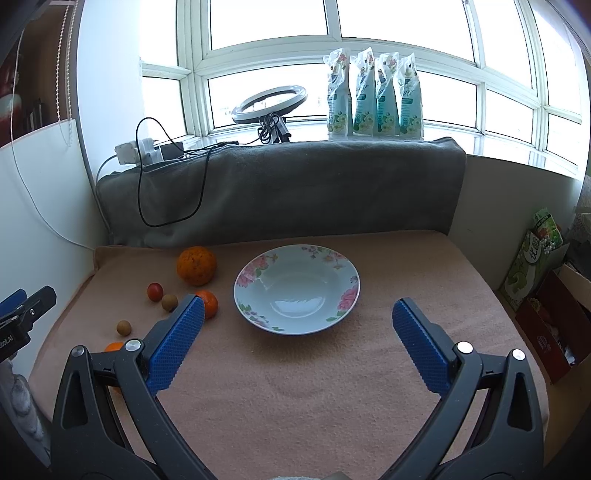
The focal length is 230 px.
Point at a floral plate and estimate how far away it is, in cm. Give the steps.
Position in the image: (294, 289)
Edge pixels: (233, 289), (359, 289)
Size in the image = 359 − 233 = 126 px
Real size ≈ 17.5 cm
Distance = focal length × real size ÷ size in the image = 230 × 17.5 ÷ 126 = 31.9 cm
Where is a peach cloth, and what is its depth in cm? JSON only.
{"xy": [261, 404], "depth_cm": 18.8}
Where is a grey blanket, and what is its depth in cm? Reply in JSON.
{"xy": [302, 189], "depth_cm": 38.2}
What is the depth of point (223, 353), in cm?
24.8
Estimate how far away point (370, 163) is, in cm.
35.9
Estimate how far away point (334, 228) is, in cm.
42.9
